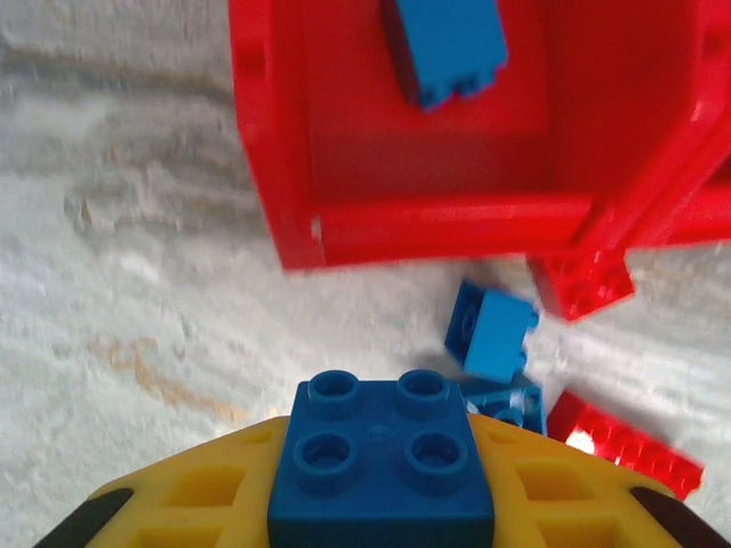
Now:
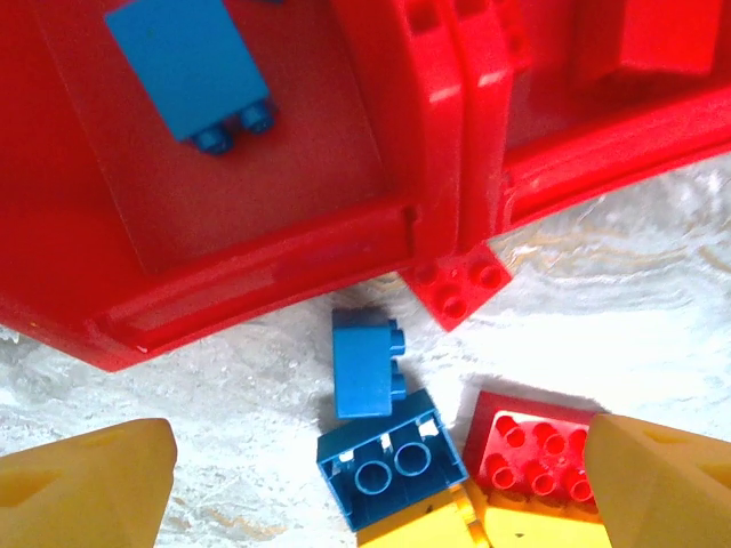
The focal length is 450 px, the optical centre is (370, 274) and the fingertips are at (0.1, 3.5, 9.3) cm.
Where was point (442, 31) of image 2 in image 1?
[724, 59]
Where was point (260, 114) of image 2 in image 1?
[488, 80]
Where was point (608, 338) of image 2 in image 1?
[687, 373]
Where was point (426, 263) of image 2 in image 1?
[580, 257]
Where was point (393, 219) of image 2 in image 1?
[581, 209]
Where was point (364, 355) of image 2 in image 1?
[505, 323]
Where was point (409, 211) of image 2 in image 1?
[597, 206]
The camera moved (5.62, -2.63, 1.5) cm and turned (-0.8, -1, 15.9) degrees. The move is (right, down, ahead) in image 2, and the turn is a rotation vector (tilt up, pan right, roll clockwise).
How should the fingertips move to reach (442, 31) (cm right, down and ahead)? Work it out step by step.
In image 1: (724, 59)
Lens distortion: small
With the camera's turn undone = (724, 59) rotated by (0.8, 1, -15.9) degrees = (664, -44)
Shift in x = 664 - 442 = 222 px
Pixels from centre = 664 - 370 = 294 px
Depth = (focal length * move right - pixels from centre * move ahead) / shift = (450 * 5.62 - 294 * 1.5) / 222 = (2529 - 441) / 222 = 2088 / 222 = 9.4 cm
Right of the camera = (x - centre x) * depth / focal length = (442 - 370) * 9.4 / 450 = 1.5 cm
Down from the camera = (y - centre y) * depth / focal length = (31 - 274) * 9.4 / 450 = -5.1 cm
Offset = (right, down, depth) - fingertips = (1.5, -5.1, 9.4) - (0.1, 3.5, 9.3) = (1.4, -8.6, 0.1) cm
Between the fingers? no
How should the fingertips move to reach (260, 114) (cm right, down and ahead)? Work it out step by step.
In image 1: (488, 80)
Lens distortion: small
With the camera's turn undone = (488, 80) rotated by (0.8, 1, -15.9) degrees = (438, 46)
Shift in x = 438 - 260 = 178 px
Pixels from centre = 438 - 370 = 68 px
Depth = (focal length * move right - pixels from centre * move ahead) / shift = (450 * 5.62 - 68 * 1.5) / 178 = (2529 - 102) / 178 = 2427 / 178 = 13.6 cm
Right of the camera = (x - centre x) * depth / focal length = (260 - 370) * 13.6 / 450 = -3.3 cm
Down from the camera = (y - centre y) * depth / focal length = (114 - 274) * 13.6 / 450 = -4.8 cm
Offset = (right, down, depth) - fingertips = (-3.3, -4.8, 13.6) - (0.1, 3.5, 9.3) = (-3.4, -8.3, 4.3) cm
Between the fingers? no
